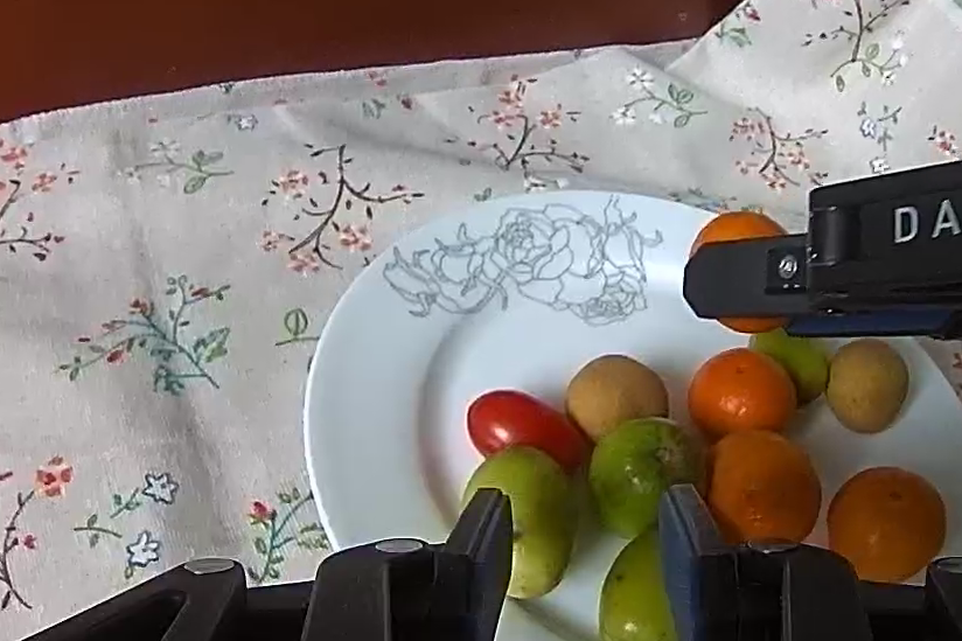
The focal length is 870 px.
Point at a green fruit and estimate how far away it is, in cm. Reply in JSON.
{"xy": [638, 459], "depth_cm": 20.3}
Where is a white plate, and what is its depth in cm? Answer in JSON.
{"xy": [508, 290], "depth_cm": 27.0}
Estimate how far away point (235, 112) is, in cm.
29.4
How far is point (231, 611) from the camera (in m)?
0.088
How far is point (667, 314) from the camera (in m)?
0.284
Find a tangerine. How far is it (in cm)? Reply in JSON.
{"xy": [761, 495], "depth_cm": 20.6}
